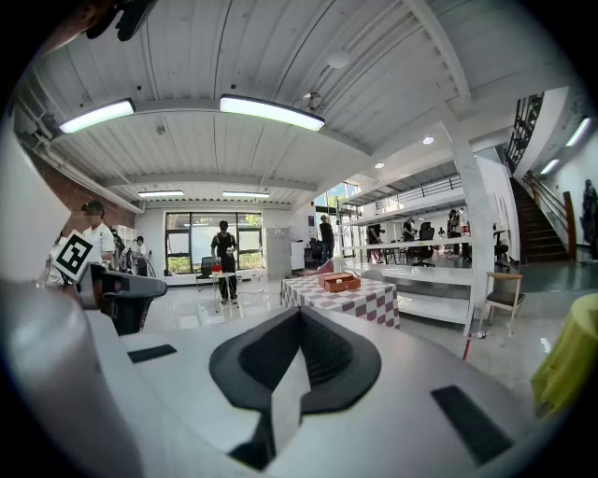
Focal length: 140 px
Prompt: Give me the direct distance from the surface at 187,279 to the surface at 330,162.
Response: Estimated: 17.6 feet.

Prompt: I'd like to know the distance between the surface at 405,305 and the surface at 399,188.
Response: They're about 5.6 feet apart.

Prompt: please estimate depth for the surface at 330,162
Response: It's roughly 9.6 feet from the lens.

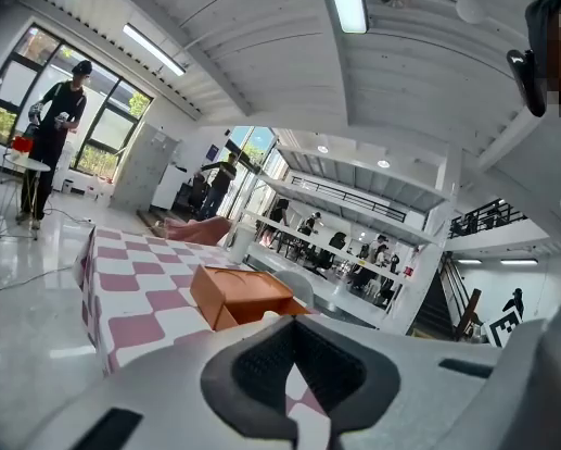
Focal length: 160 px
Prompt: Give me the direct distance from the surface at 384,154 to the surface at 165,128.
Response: Estimated: 24.2 feet.

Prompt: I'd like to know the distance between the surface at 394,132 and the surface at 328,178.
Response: They're about 3.7 feet apart.

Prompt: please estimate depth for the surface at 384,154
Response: It's roughly 18.7 feet from the lens.

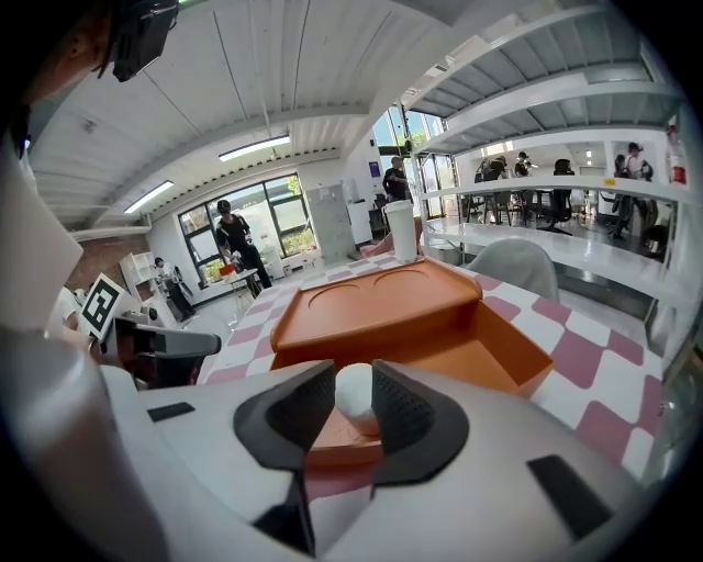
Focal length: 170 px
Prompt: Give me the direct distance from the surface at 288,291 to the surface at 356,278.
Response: Estimated: 1.1 feet.

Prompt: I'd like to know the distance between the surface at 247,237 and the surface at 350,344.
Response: They're about 8.6 feet apart.

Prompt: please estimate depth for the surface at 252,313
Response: It's roughly 1.4 feet from the lens.

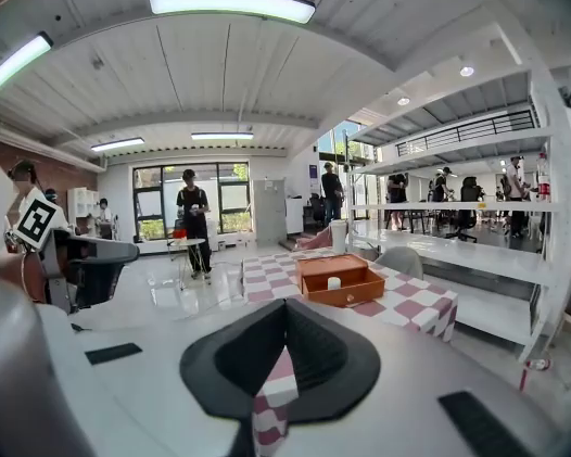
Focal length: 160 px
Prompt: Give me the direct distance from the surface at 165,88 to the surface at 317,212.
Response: Estimated: 14.7 feet.

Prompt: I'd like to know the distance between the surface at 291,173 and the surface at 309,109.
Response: They're about 8.0 feet apart.

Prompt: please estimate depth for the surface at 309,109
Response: It's roughly 8.6 feet from the lens.

